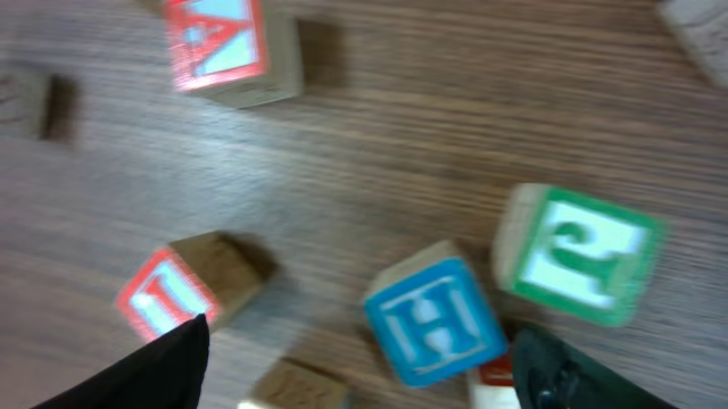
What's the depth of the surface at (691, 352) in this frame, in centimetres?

Looks like 11.7 centimetres.

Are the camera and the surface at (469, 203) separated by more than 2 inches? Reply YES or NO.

YES

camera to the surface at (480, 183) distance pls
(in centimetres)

Somewhere near 12.7 centimetres.

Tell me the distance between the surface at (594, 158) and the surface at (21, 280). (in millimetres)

Roughly 247 millimetres.

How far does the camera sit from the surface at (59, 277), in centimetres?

Roughly 16.7 centimetres from the viewpoint.

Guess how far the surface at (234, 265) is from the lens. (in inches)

5.5 inches or so.

